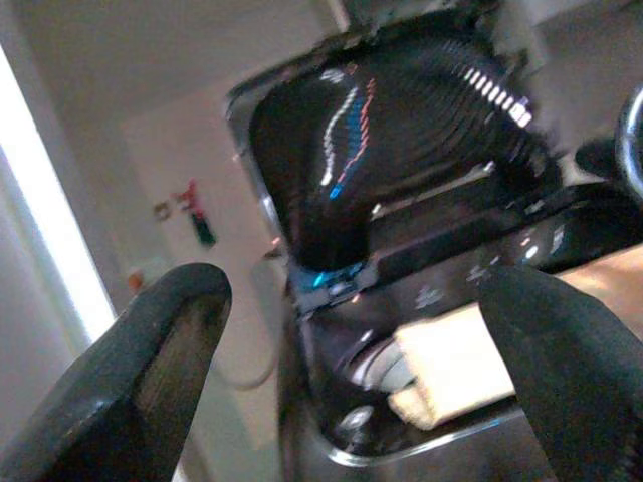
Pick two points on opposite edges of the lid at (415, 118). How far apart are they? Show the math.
Real size ≈ 46.9 cm
Opposite edges: (260, 195), (505, 74)
Size in pixels = √((505 - 260)² + (195 - 74)²) = 273 px
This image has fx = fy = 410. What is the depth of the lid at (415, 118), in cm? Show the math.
Distance from the camera = focal length × real size / size in pixels = 410 × 46.9 / 273 = 70.4 cm
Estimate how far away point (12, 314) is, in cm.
19.3
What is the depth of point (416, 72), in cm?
69.2
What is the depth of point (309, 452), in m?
0.286
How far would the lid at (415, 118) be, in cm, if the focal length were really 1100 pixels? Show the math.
Distance from the camera = focal length × real size / size in pixels = 1100 × 46.9 / 273 = 189.0 cm
